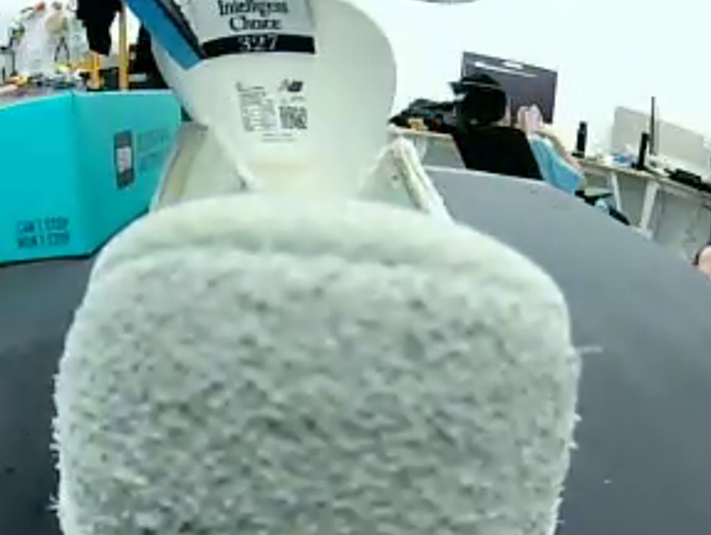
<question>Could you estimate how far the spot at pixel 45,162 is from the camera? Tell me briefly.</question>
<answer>Roughly 0.37 meters.</answer>
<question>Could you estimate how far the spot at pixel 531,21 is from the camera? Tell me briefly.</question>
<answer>Roughly 2.94 meters.</answer>
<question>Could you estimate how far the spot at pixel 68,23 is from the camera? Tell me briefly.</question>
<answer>Roughly 2.75 meters.</answer>
